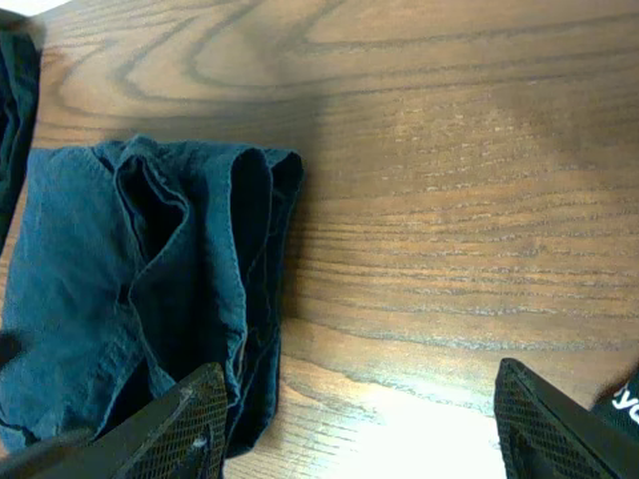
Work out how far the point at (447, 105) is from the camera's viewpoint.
About 241 millimetres.
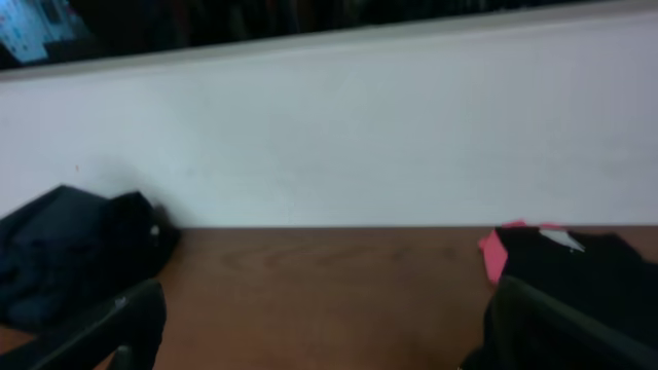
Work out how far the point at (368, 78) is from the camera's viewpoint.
About 556 millimetres.
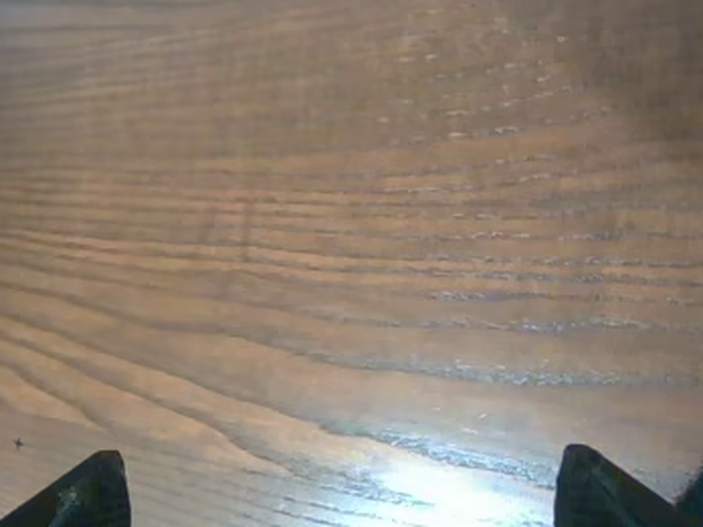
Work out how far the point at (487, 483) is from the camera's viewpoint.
About 225 millimetres.
